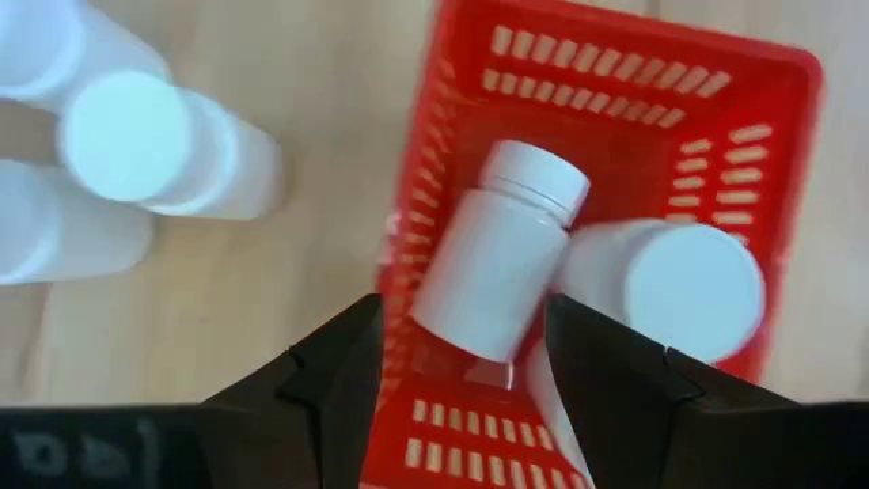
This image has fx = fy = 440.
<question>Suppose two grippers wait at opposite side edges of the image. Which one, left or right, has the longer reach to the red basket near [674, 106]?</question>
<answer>left</answer>
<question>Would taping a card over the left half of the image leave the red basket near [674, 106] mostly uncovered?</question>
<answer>yes</answer>
